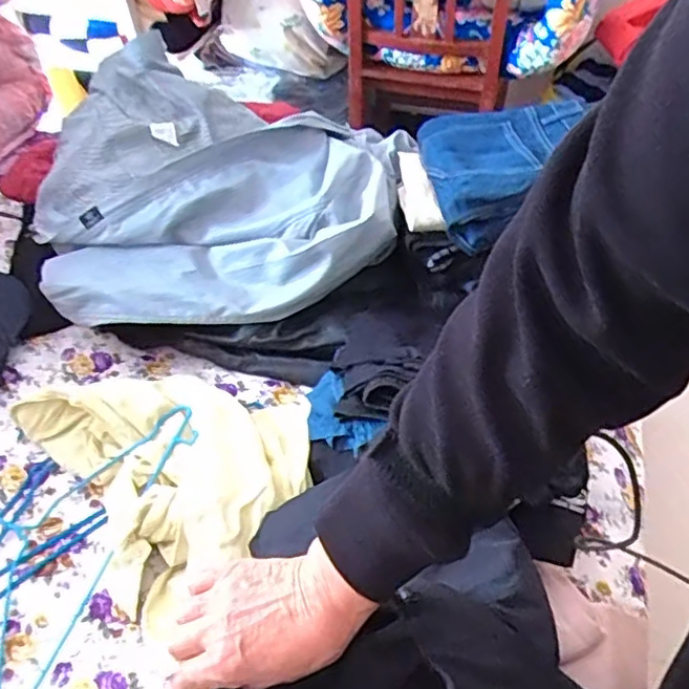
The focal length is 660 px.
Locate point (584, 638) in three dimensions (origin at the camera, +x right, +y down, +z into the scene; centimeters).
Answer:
(24.7, 30.2, 67.4)

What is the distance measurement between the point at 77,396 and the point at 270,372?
0.265 m

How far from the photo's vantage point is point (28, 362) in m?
0.970

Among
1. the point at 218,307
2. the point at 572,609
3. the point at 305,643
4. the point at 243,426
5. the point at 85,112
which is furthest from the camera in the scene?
the point at 85,112

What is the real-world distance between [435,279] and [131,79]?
563mm

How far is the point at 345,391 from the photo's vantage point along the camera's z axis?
774mm

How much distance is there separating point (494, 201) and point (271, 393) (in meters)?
0.406

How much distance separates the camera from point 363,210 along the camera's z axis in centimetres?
95.4

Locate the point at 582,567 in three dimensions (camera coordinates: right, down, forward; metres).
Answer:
(0.268, 0.251, 0.738)

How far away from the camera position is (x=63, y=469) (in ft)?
2.766

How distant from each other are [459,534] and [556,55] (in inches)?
54.84

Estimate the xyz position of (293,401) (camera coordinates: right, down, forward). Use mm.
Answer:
(-72, 79, 917)

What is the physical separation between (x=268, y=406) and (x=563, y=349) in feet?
1.993

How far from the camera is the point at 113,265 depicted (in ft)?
3.084

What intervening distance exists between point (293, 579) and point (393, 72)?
4.876 ft

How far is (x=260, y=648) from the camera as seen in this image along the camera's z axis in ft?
1.383

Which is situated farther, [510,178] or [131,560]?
[510,178]

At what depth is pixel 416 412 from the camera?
0.386 meters

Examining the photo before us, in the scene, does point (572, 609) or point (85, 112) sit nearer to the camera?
point (572, 609)

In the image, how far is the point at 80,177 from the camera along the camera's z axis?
96.5cm

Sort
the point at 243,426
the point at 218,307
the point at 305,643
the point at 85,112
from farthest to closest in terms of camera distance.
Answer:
the point at 85,112 > the point at 218,307 > the point at 243,426 > the point at 305,643

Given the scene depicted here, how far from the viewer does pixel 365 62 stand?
64.64 inches

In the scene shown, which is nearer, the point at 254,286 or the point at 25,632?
the point at 25,632
